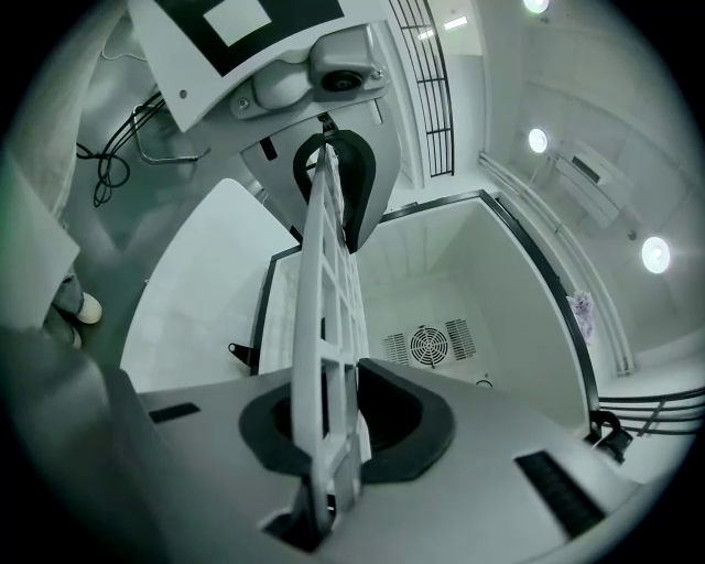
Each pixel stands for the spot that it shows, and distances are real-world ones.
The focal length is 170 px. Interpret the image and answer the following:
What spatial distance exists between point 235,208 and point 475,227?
0.483 metres

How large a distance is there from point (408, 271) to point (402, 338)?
6.33 inches

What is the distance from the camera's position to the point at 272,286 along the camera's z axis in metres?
0.297

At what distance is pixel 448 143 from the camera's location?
3.279 meters

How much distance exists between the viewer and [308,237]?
8.4cm

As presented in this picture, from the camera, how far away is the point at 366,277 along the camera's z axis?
15.35 inches

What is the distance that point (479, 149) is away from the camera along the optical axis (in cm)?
333.0

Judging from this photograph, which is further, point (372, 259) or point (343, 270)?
point (372, 259)

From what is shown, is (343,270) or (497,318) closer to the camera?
(343,270)

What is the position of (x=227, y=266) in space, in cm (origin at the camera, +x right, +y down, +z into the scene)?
(-22.3, -2.4, 25.5)

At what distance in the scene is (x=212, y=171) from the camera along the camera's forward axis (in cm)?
93.4

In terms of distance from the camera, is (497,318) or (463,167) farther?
(463,167)

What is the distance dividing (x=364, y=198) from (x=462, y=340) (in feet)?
1.200

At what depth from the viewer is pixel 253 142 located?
6.9 cm

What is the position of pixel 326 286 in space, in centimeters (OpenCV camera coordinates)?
(-1.5, 0.4, 9.4)

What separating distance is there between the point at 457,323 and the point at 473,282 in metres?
0.102

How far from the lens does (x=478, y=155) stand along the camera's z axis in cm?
349.9
